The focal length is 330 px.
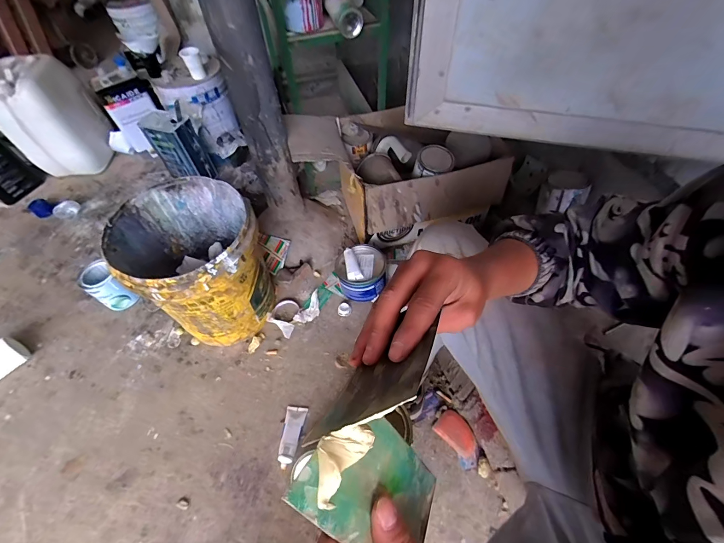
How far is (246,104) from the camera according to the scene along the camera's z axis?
75.3 cm

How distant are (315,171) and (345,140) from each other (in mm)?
245

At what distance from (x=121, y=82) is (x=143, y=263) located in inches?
33.98

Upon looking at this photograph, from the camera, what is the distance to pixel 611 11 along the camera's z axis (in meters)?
0.432

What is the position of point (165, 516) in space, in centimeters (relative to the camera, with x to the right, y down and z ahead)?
(-43.2, 53.6, 71.8)

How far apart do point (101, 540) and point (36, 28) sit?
237.4 cm

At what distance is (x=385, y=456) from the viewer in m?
0.217

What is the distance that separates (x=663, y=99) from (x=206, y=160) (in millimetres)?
1318

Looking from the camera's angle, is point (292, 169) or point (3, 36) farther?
point (3, 36)

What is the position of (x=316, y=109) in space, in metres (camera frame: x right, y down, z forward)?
(-0.202, -0.725, 1.469)

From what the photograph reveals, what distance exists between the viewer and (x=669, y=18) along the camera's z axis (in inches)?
16.94

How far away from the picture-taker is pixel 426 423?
815 millimetres

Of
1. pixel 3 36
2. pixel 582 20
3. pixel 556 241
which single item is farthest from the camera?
pixel 3 36

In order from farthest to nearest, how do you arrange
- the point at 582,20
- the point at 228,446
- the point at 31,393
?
the point at 31,393, the point at 228,446, the point at 582,20

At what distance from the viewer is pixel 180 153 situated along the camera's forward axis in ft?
3.873

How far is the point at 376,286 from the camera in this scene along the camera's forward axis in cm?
94.9

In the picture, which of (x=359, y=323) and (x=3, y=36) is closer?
(x=359, y=323)

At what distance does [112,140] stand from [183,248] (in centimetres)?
86.6

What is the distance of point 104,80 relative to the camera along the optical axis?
47.36 inches

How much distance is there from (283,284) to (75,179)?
1.072 metres

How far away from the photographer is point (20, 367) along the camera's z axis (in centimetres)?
91.8

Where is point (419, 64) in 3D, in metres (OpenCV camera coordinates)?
(0.087, -0.313, 0.496)

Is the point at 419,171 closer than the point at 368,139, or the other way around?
the point at 419,171
